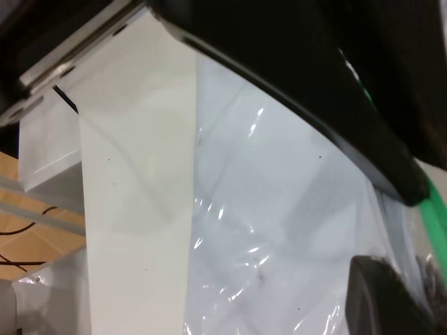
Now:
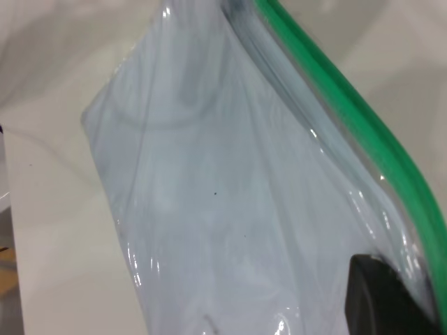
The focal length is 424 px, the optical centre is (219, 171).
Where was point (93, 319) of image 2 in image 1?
out of view
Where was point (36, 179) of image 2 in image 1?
[115, 178]
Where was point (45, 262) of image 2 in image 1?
[120, 275]
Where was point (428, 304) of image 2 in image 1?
on the gripper
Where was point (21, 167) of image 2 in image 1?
[98, 159]
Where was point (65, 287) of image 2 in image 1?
[142, 312]
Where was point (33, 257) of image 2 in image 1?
[107, 267]
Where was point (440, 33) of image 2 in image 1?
out of view
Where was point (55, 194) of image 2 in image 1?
[136, 200]
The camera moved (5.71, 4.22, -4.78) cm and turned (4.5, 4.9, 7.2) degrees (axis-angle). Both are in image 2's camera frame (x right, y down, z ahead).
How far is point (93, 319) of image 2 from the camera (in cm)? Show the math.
Same point in image 1: out of view, so can't triangulate
Depth ≈ 31.6 cm
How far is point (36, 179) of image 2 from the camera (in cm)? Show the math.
Same point in image 1: (115, 178)
Lens distortion: small
Without the rotation = (115, 178) rotated by (-4.5, -4.9, -7.2) degrees = (79, 228)
Parallax in y = 228 - 179 = 49 px
Pixels from centre = 228 - 171 = 57 px
Depth = (focal length * move down - pixels from centre * move ahead) / parallax = (424 * 4.22 - 57 * (-4.78)) / 49 = (1789.28 - (-272.46)) / 49 = 2061.74 / 49 = 42.1 cm
